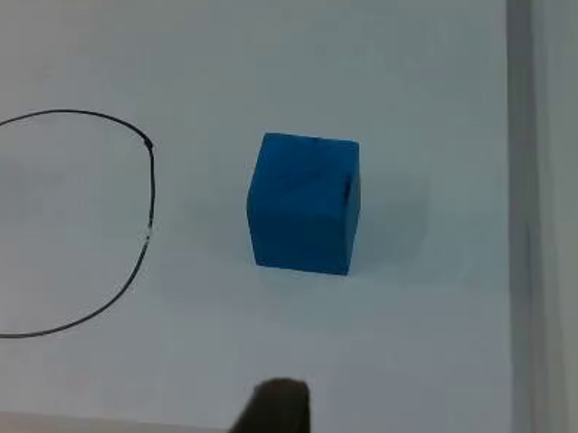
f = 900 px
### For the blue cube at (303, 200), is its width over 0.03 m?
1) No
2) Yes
2)

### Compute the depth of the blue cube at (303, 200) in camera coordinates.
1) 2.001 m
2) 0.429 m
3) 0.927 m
2)

